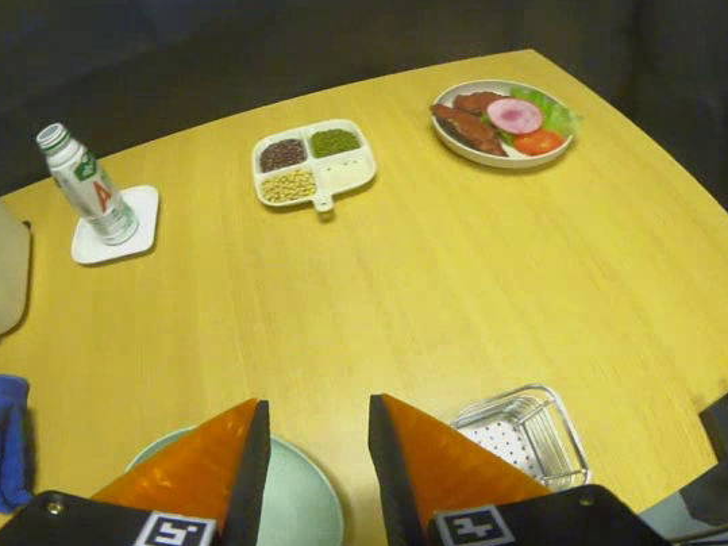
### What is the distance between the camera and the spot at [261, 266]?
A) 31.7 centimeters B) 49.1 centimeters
B)

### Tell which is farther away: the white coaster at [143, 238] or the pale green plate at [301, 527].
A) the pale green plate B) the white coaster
B)

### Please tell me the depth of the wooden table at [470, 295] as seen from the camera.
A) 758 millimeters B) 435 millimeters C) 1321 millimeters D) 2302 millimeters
B)

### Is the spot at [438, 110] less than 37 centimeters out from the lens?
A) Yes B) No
B)

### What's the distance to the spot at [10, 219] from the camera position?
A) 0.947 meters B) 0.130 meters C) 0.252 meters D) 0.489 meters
D)

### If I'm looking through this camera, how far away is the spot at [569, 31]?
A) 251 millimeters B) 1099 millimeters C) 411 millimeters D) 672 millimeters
D)

